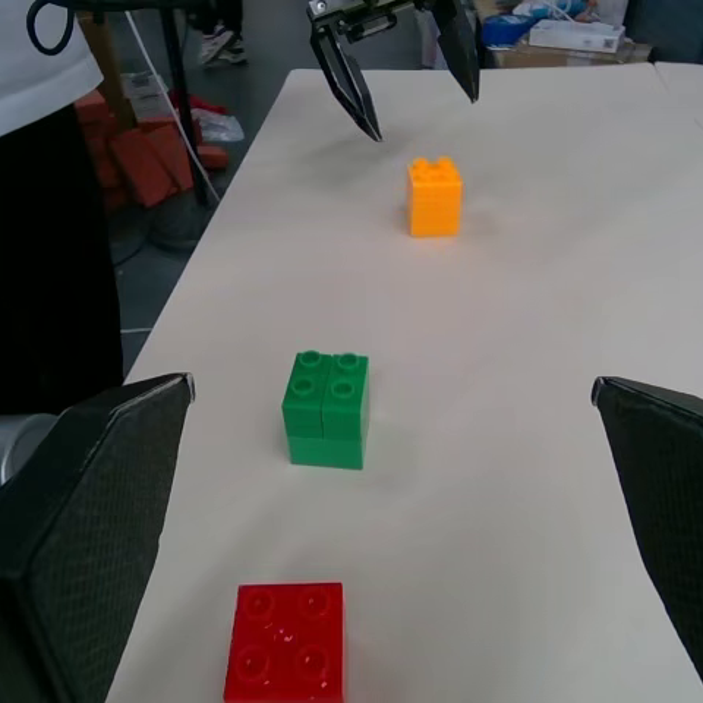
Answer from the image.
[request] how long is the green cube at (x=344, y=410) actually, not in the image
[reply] 3.4 cm
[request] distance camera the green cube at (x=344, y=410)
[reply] 21.2 cm
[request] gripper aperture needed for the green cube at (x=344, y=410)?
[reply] 1.6 cm
